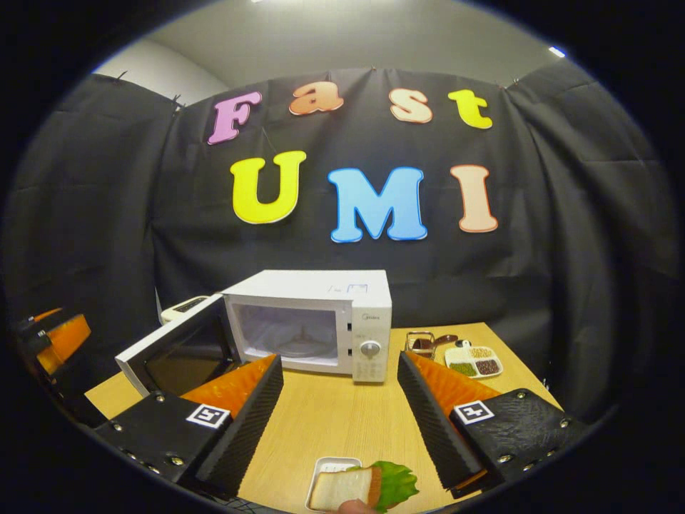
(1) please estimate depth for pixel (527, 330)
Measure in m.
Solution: 0.718 m
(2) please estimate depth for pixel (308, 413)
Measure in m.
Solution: 0.352 m
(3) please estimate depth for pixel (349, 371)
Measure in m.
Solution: 0.474 m
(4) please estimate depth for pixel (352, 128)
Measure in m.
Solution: 0.785 m
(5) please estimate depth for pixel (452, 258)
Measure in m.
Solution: 0.790 m
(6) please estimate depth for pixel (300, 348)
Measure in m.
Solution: 0.547 m
